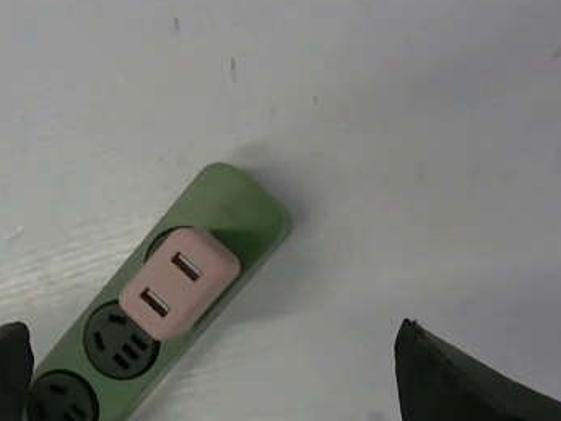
Question: how far away is the spot at pixel (x=391, y=280) from the camera in this shot
Tell me briefly.
Answer: It's roughly 0.298 m from the lens.

Question: how far away is the spot at pixel (x=420, y=282) from the camera in this shot
Tell me briefly.
Answer: It's roughly 0.297 m from the lens.

Question: how far away is the spot at pixel (x=308, y=200) from the camera in this shot
Tell me briefly.
Answer: It's roughly 0.306 m from the lens.

Question: how far away is the spot at pixel (x=345, y=395) from the camera in this shot
Tell me briefly.
Answer: It's roughly 0.298 m from the lens.

